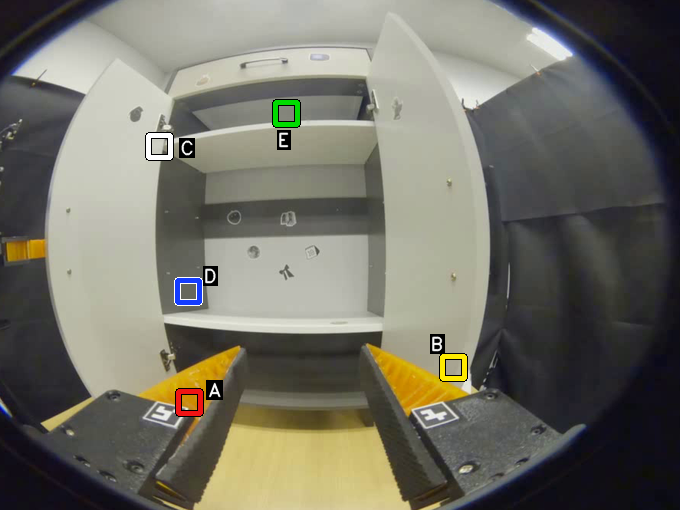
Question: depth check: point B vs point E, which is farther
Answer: Point E

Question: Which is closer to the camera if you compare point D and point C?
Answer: Point C

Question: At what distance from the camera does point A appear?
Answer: Around 7 cm

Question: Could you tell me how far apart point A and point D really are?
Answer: Around 59 cm

